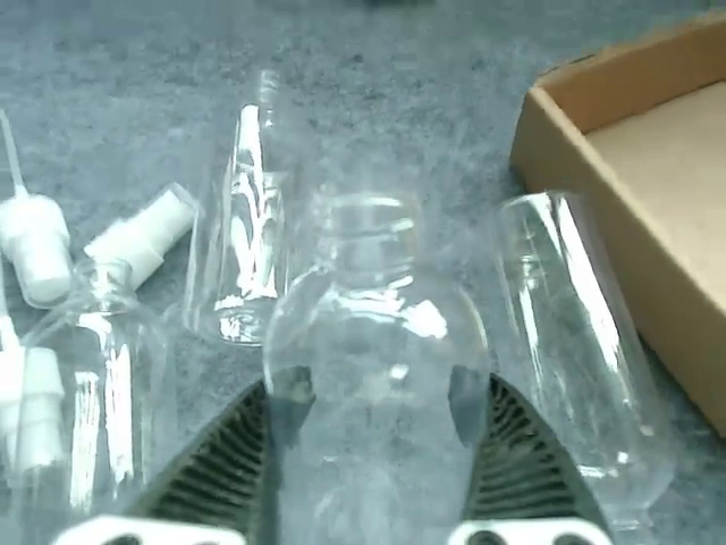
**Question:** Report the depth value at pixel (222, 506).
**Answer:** 8.3 centimeters

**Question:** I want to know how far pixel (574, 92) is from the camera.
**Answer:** 19.0 centimeters

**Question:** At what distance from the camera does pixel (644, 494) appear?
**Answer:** 13.3 centimeters

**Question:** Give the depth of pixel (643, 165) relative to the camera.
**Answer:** 20.5 centimeters

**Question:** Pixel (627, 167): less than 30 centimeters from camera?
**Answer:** Yep

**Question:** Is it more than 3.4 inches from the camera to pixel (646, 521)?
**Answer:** Yep

